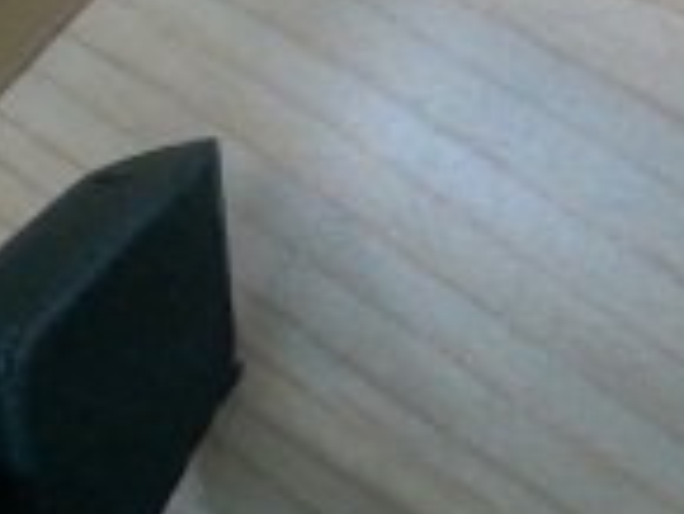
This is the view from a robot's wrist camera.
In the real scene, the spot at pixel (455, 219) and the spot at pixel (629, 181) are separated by 2.1 cm, point to point.
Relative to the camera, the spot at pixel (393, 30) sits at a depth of 13.0 cm.
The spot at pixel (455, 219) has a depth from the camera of 11.9 cm.
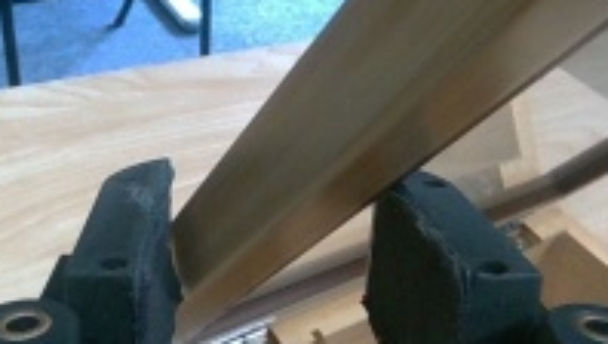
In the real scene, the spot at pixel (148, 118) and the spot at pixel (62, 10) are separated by 131.1 cm, point to point.
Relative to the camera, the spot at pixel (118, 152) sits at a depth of 38.3 cm.
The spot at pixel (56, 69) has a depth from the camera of 139.3 cm.
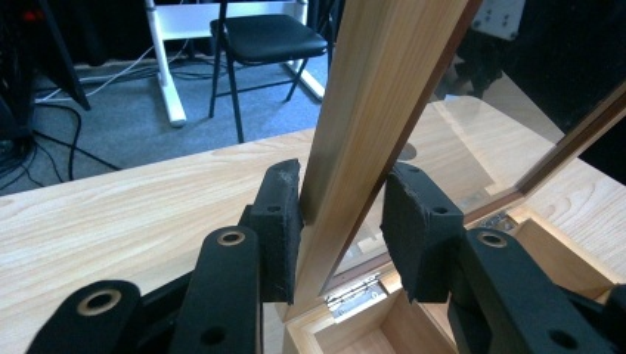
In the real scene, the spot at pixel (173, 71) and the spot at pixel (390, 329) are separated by 186.0 cm, point to point.
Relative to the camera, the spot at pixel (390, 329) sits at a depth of 23.5 cm.
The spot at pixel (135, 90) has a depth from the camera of 157.6 cm.
